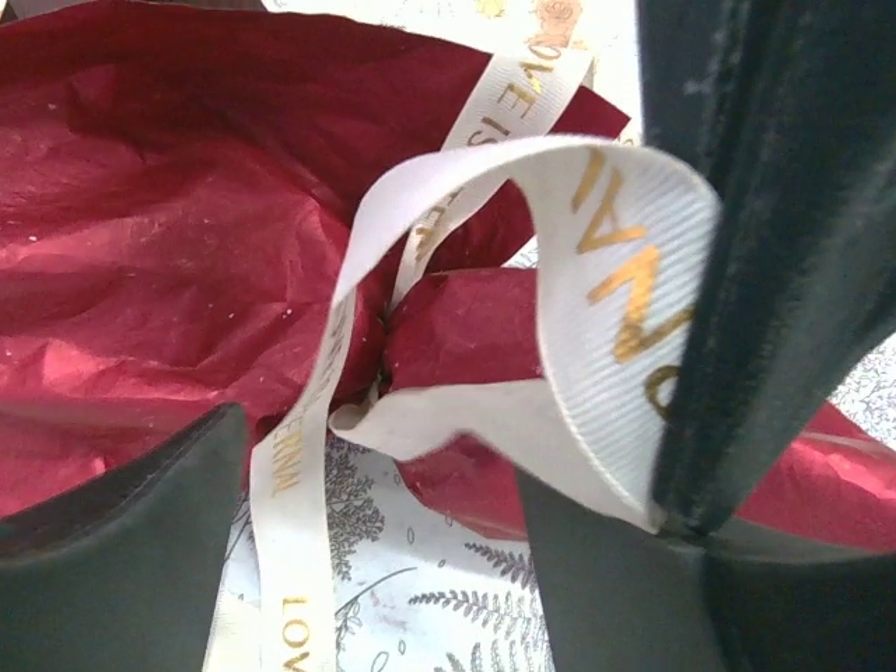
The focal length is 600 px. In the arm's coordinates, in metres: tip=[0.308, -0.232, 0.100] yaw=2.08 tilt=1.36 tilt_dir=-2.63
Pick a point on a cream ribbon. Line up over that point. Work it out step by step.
Cream ribbon: pixel (585, 238)
Going straight down, the gripper lands at: (390, 501)
Error right in the picture: about 0.025 m
Error up in the picture: about -0.012 m (as if seen from straight overhead; perspective puts the point's pixel above the landing spot)
Picture right, in the arm's axes = (cos(yaw), sin(yaw)) = (cos(2.08), sin(2.08)) = (-0.487, 0.873)
Picture up, in the arm's axes = (-sin(yaw), cos(yaw)) = (-0.873, -0.487)
Move = error right * picture right + error up * picture up = 0.025 * (-0.487, 0.873) + (-0.012) * (-0.873, -0.487) = (-0.002, 0.028) m
Goal = tip + move = (0.308, -0.232) + (-0.002, 0.028) = (0.306, -0.204) m
Distance to move = sqrt((-0.002)^2 + 0.028^2) = 0.028 m
Lined up before moving (within 0.02 m)? 0.028 >= 0.02, so no
